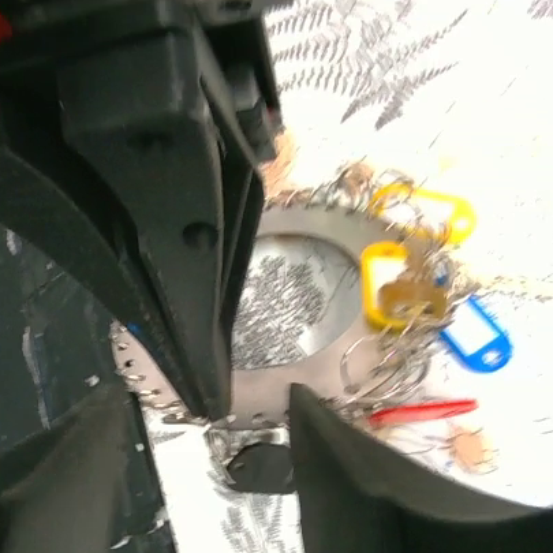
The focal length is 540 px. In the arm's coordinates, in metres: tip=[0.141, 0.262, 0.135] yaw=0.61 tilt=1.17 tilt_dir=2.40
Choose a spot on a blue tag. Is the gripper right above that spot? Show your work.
Blue tag: pixel (474, 337)
Where the gripper would land: (227, 401)
Offset right in the picture ≈ 0.069 m
Offset up in the picture ≈ 0.034 m
Picture right, in the arm's axes = (cos(yaw), sin(yaw)) = (cos(0.61), sin(0.61)) = (0.820, 0.573)
Picture up, in the arm's axes = (-sin(yaw), cos(yaw)) = (-0.573, 0.820)
Move = offset right × picture right + offset up × picture up = 0.069 × (0.820, 0.573) + 0.034 × (-0.573, 0.820) = (0.037, 0.067) m
New position = tip + move = (0.141, 0.262) + (0.037, 0.067) = (0.178, 0.329) m
Length of the move = √(0.037² + 0.067²) = 0.077 m
Lined up (within 0.02 m)? 0.077 ≥ 0.02, so no
